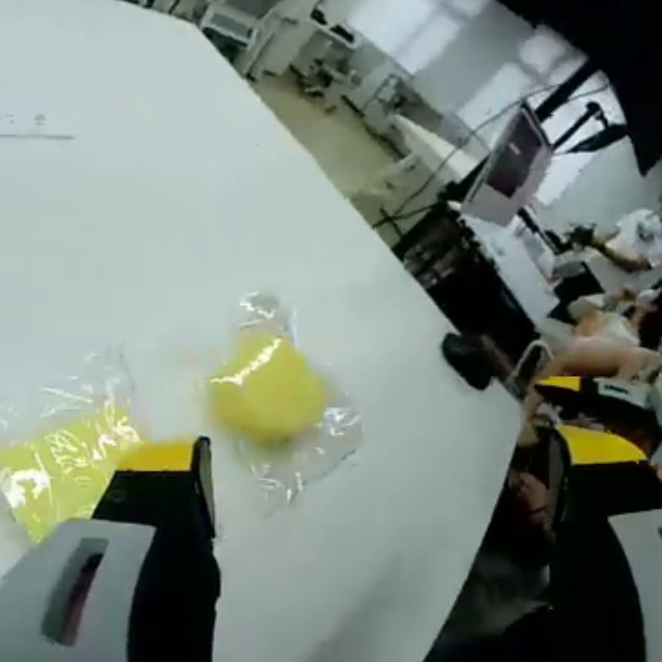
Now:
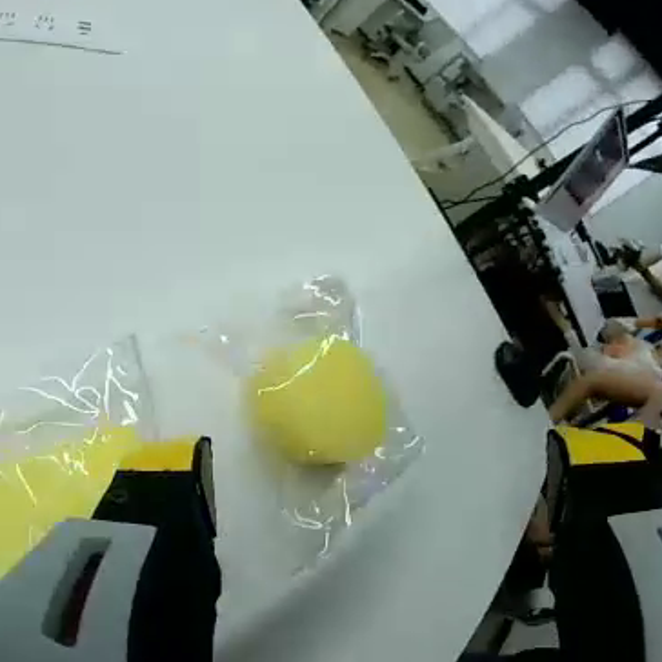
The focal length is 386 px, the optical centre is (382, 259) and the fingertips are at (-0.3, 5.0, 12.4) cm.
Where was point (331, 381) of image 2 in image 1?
[276, 374]
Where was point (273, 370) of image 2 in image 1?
[227, 368]
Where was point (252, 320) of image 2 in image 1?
[206, 332]
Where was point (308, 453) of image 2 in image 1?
[262, 432]
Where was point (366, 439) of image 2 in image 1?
[310, 417]
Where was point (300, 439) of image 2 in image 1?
[255, 420]
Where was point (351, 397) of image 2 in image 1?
[294, 386]
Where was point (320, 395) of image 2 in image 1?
[268, 386]
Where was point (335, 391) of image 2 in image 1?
[280, 382]
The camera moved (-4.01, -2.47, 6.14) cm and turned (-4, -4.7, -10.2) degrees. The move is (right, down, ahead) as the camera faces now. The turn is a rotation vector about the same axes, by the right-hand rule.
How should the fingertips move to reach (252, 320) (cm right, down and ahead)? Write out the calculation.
Same point in image 1: (206, 332)
Lens distortion: large, but it mostly cancels out here
Without the rotation = (206, 332) rotated by (4, 4.7, 10.2) degrees = (237, 274)
Disparity in y = 274 − 320 = -46 px
Pixels from centre = 274 − 259 = 15 px
Depth = (focal length × move down − pixels from centre × move ahead) ÷ disparity = (386 × (-2.47) − 15 × 6.14) ÷ (-46) = (-953.42 − 92.1) ÷ (-46) = -1045.52 ÷ (-46) = 22.7 cm
Right of the camera ≈ -8.1 cm
Down from the camera ≈ 3.8 cm
Offset = (right, down, depth) − fingertips = (-8.1, 3.8, 22.7) − (-0.3, 5.0, 12.4) = (-7.8, -1.2, 10.3) cm
Is that point where the fingertips would close? no
